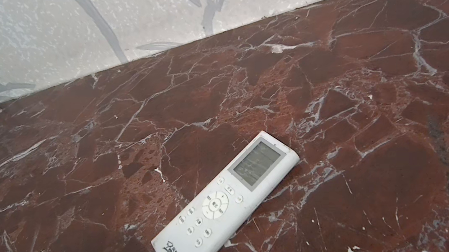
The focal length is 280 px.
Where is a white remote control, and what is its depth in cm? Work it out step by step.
Pixel: (199, 230)
Endpoints: (205, 186), (242, 223)
Size in the image = sqrt((242 - 205)**2 + (223 - 186)**2) = 52 px
Real size ~ 5.2 cm
Distance from the camera = focal length * real size / size in the image = 280 * 5.2 / 52 = 28.0 cm
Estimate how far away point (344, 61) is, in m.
0.370
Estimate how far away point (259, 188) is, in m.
0.267
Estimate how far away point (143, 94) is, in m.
0.481
